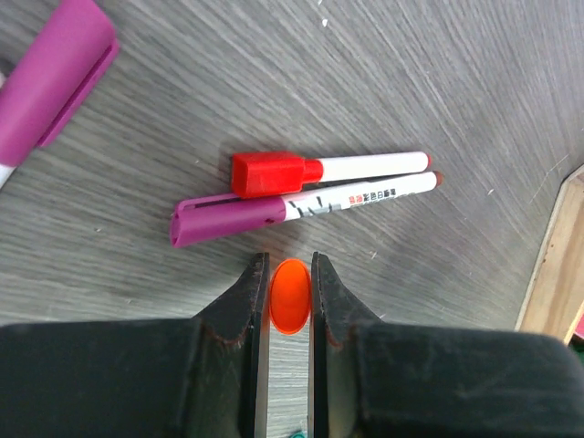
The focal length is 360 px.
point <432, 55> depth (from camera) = 15.8 cm
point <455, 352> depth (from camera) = 3.3 cm
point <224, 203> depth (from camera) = 12.4 cm
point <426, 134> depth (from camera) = 17.9 cm
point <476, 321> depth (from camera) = 34.9 cm
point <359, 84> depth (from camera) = 14.1 cm
